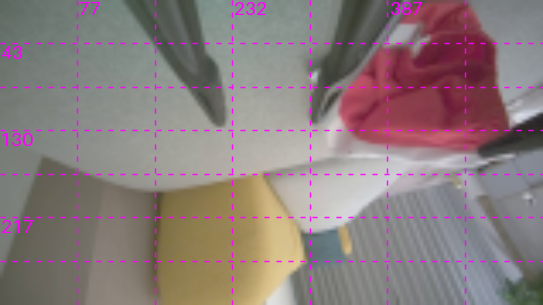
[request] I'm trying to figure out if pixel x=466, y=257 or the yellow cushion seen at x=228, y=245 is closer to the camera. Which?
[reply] the yellow cushion seen at x=228, y=245
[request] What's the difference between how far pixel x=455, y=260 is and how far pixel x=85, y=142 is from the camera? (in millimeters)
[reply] about 2736 mm
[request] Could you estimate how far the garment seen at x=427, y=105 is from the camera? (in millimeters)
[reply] about 187 mm
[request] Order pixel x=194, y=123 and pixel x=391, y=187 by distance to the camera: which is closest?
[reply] pixel x=194, y=123
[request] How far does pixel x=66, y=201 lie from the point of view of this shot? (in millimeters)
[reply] about 488 mm
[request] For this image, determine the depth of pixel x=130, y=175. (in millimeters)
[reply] about 390 mm
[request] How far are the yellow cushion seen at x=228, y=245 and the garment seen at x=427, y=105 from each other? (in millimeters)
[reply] about 535 mm
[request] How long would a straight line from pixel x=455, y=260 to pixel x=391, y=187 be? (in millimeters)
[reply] about 1593 mm
